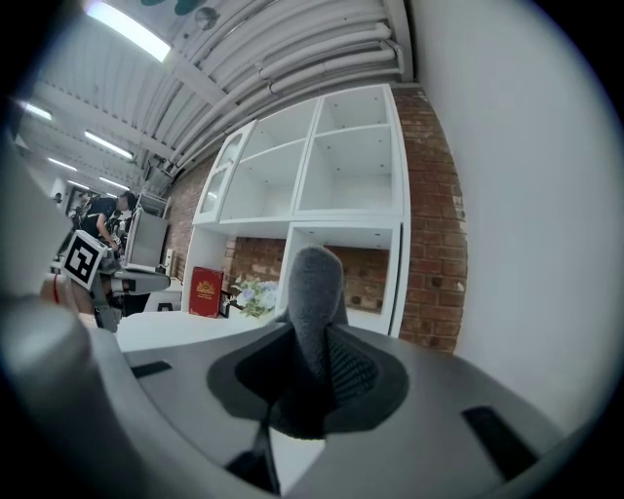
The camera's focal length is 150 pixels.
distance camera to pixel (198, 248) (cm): 73.9
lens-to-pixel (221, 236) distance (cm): 87.8
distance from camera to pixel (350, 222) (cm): 33.8
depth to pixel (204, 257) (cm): 77.8
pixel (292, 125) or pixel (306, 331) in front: pixel (306, 331)
